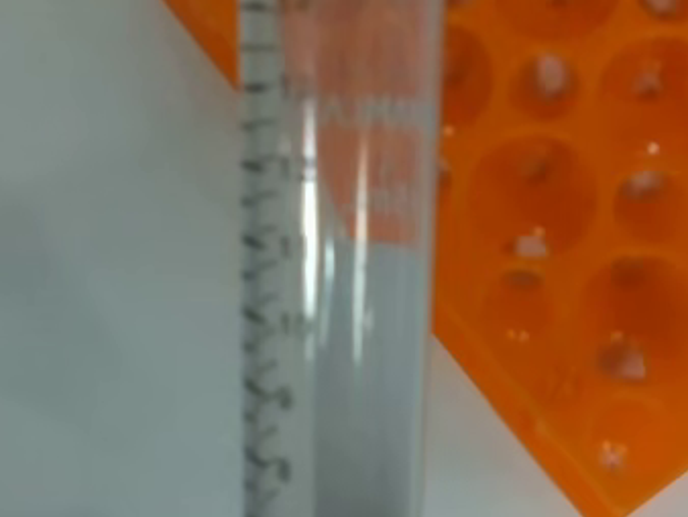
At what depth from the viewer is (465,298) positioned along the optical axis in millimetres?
279

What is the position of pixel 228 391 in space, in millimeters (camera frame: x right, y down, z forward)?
(-31, 36, 331)

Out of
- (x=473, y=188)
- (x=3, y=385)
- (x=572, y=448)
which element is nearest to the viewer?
(x=572, y=448)

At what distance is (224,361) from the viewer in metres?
0.333

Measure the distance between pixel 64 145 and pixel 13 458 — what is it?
9.0 centimetres

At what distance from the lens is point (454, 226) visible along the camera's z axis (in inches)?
11.29

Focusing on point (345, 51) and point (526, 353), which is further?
point (526, 353)

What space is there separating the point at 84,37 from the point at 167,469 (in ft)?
0.419

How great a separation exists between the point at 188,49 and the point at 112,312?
7.9 cm

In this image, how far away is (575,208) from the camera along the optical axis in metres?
0.290

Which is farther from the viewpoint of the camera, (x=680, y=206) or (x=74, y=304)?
(x=74, y=304)

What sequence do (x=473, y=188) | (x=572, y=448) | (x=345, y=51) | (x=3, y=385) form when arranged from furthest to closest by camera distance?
(x=3, y=385) > (x=473, y=188) > (x=572, y=448) > (x=345, y=51)

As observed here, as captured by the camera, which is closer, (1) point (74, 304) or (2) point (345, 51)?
(2) point (345, 51)

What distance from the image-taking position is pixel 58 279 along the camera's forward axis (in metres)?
0.341

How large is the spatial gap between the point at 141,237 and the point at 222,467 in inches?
2.72

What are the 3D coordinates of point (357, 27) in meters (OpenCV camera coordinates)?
(0.001, -0.018, 0.096)

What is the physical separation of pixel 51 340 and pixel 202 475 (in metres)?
0.057

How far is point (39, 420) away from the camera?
0.330 meters

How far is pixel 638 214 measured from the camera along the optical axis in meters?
0.289

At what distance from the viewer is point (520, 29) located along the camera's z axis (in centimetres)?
30.4

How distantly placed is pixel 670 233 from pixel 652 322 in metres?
0.022

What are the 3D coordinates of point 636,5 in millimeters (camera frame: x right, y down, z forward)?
(69, -60, 302)

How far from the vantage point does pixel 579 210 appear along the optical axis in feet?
0.950
